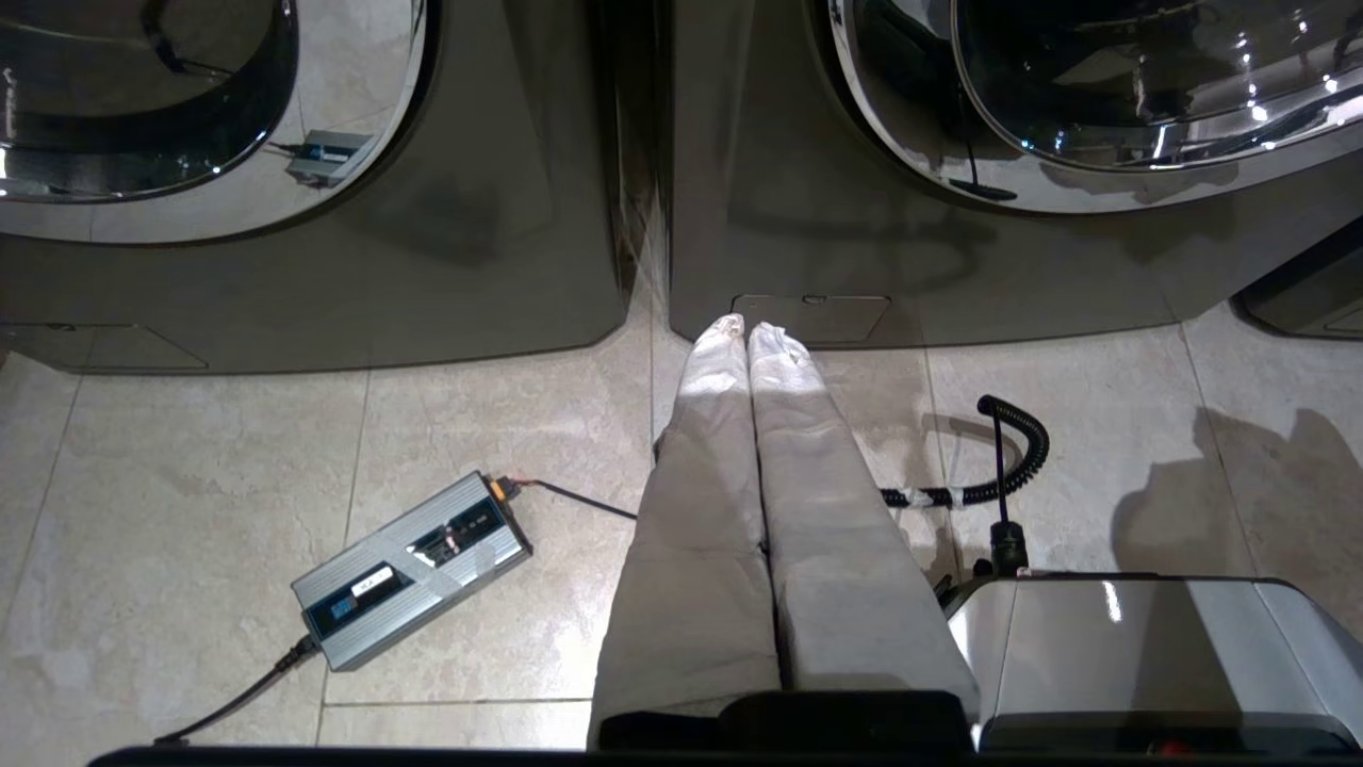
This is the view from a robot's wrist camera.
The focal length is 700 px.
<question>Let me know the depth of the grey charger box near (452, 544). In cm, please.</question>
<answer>69.8</answer>
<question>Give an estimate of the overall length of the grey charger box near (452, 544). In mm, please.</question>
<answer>218</answer>
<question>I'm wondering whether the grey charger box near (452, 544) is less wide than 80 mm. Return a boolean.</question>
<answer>false</answer>
